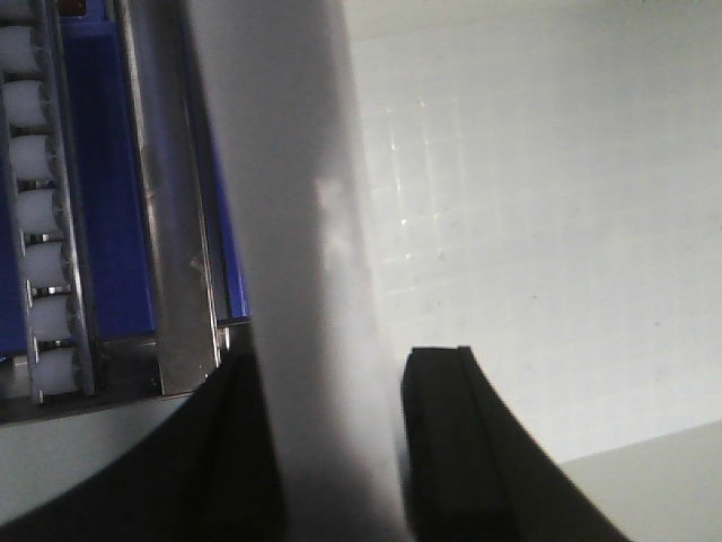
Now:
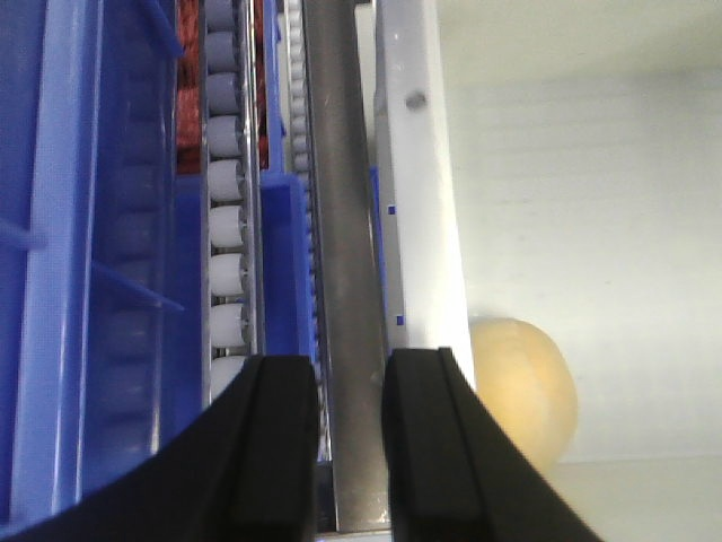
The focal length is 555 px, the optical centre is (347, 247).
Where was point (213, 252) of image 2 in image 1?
[13, 133]
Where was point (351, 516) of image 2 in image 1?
[175, 381]
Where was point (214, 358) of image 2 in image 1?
[27, 246]
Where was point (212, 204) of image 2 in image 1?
[6, 78]
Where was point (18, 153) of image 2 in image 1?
out of view
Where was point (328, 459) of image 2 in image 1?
[151, 337]
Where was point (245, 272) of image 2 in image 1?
[52, 157]
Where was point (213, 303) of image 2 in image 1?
[19, 189]
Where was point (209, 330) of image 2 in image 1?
[17, 218]
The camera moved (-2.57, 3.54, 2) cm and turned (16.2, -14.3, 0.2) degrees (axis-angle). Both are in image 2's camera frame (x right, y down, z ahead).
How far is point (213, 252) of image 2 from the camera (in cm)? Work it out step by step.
In image 1: (13, 133)
Lens distortion: small
Without the rotation = (13, 133) rotated by (-16.2, 14.3, -0.2) degrees = (184, 297)
Shift in y = 297 - 252 = 45 px
Pixels from centre = 297 - 247 = 50 px
Depth = (focal length · move down - pixels from centre · move ahead) / shift = (555 · 3.54 - 50 · 2) / 45 = (1964.7 - 100) / 45 = 1864.7 / 45 = 41.4 cm
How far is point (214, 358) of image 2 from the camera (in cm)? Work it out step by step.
In image 1: (27, 246)
Lens distortion: small
Without the rotation = (27, 246) rotated by (-16.2, 14.3, -0.2) degrees = (184, 400)
Shift in y = 400 - 358 = 42 px
Pixels from centre = 400 - 247 = 153 px
Depth = (focal length · move down - pixels from centre · move ahead) / shift = (555 · 3.54 - 153 · 2) / 42 = (1964.7 - 306) / 42 = 1658.7 / 42 = 39.5 cm
